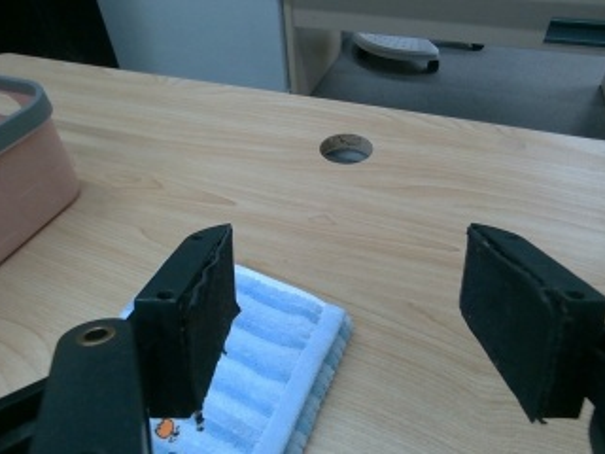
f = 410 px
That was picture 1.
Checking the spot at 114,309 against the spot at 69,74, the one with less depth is the spot at 114,309.
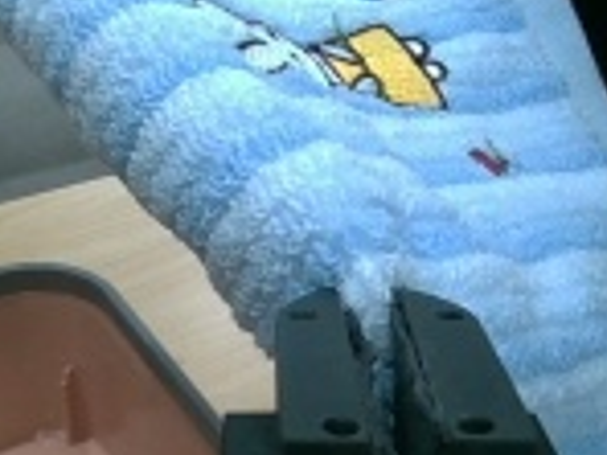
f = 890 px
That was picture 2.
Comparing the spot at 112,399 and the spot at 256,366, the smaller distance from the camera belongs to the spot at 112,399.
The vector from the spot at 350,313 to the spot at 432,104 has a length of 7.5 centimeters.
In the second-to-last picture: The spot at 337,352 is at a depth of 22.6 centimeters.
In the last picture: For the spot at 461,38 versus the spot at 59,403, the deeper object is the spot at 59,403.
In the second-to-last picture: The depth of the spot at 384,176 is 34.9 centimeters.
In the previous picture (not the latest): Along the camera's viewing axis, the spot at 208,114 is 44.0 centimeters out.
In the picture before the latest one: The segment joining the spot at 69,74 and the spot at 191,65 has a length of 104.0 centimeters.
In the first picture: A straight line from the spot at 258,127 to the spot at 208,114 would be 6.3 centimeters long.
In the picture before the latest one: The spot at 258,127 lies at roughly 41.6 centimeters from the camera.
